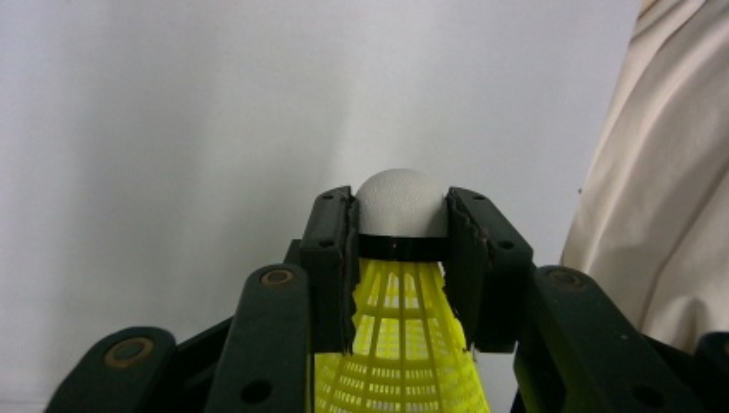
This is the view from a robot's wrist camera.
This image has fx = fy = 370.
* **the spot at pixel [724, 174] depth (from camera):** 212 mm.
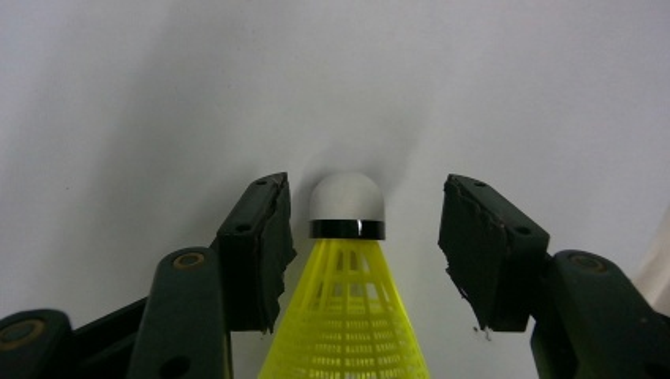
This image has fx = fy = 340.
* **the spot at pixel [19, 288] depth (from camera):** 120 mm.
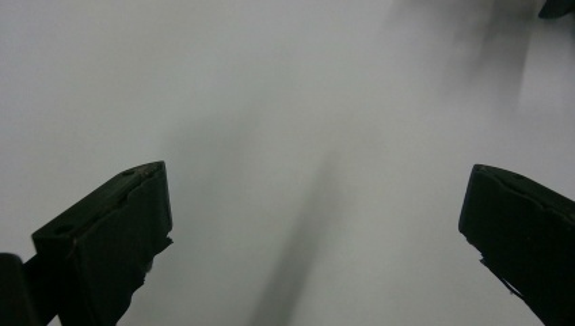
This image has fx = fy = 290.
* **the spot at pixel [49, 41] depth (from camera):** 234 mm.
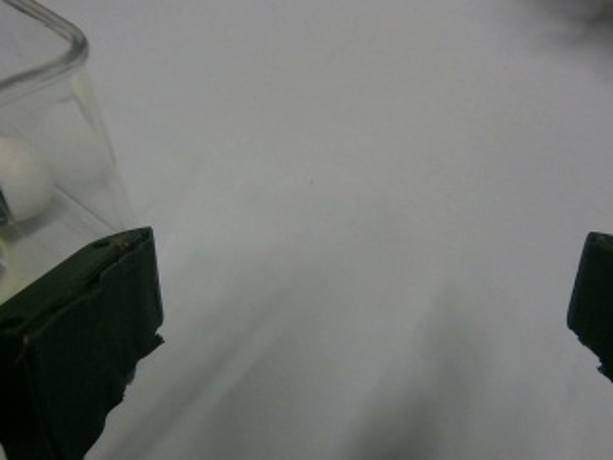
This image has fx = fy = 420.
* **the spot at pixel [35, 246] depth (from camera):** 140 mm.
